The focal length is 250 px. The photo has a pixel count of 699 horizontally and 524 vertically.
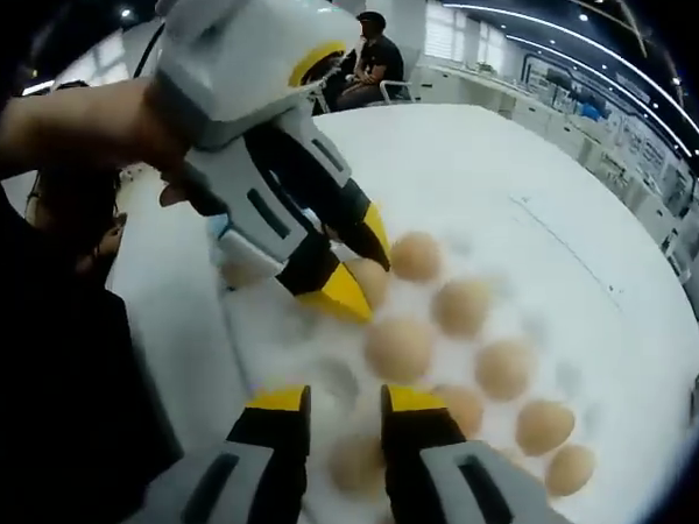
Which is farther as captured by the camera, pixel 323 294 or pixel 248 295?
pixel 248 295

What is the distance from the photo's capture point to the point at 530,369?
0.11 m

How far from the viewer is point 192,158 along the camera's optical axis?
2.98 inches

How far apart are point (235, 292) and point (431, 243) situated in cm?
15.3

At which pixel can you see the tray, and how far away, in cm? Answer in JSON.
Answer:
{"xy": [324, 380], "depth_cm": 13.2}

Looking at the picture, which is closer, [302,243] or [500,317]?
[302,243]

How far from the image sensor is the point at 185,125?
0.215 feet

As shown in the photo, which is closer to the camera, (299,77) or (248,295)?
(299,77)

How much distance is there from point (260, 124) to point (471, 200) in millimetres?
290

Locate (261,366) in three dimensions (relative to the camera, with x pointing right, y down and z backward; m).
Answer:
(-0.055, 0.065, -0.137)

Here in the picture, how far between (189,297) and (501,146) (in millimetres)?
671

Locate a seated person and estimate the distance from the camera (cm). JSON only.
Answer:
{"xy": [376, 65], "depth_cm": 142.4}

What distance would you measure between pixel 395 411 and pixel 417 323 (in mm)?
76

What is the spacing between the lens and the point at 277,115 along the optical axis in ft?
0.36

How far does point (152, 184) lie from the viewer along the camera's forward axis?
1.267 ft

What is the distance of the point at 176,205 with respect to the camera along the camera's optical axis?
0.32 metres

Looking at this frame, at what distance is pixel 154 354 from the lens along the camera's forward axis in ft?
0.54

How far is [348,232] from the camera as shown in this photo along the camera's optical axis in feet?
0.54

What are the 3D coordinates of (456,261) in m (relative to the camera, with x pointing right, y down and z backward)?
(0.089, -0.001, -0.192)
